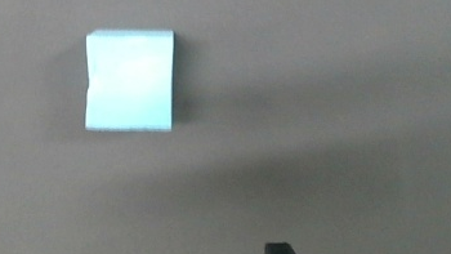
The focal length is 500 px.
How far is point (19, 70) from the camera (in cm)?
39.3
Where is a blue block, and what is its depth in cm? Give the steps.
Position in the image: (129, 62)
Opposite edges: (89, 79), (172, 79)
Apparent size = 172 - 89 = 83 px
True size: about 5.5 cm
Distance = focal length * true size / apparent size = 500 * 5.5 / 83 = 33.1 cm
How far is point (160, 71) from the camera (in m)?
0.33
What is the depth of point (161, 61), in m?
0.33
